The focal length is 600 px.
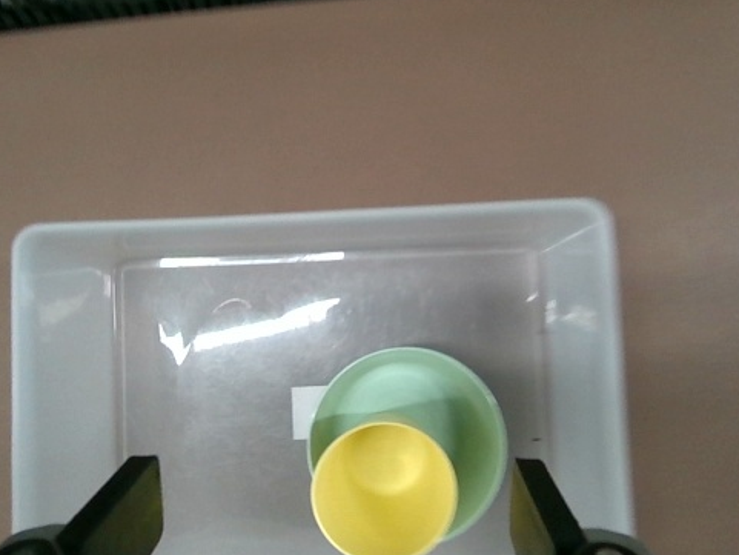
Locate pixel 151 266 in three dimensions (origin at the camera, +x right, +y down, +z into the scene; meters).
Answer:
(-0.152, -0.008, 0.415)

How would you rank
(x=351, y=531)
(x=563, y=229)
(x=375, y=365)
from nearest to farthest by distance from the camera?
(x=351, y=531) → (x=563, y=229) → (x=375, y=365)

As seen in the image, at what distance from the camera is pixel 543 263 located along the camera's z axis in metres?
0.406

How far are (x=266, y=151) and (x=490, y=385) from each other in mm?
225

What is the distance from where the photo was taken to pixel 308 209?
416mm

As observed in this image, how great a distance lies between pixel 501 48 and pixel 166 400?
13.42 inches

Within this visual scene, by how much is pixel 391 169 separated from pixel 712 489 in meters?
0.309

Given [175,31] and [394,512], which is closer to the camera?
[394,512]

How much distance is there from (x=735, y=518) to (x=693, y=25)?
345 millimetres

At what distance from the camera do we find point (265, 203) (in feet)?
1.369

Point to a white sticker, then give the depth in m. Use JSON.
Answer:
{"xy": [304, 412], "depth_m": 0.409}

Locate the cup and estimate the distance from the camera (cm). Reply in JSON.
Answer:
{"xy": [386, 492], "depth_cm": 34.8}

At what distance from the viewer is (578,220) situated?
327mm

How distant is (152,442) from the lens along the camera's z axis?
40.9 cm

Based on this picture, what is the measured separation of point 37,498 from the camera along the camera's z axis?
1.089 feet

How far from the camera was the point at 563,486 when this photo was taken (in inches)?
15.49

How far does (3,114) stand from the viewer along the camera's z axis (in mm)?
425

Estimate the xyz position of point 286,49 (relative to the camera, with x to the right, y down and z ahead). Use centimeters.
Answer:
(-5.9, -16.3, 42.4)

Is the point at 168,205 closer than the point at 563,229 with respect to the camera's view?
No

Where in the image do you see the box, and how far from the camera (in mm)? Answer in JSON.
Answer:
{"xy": [62, 355], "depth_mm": 357}
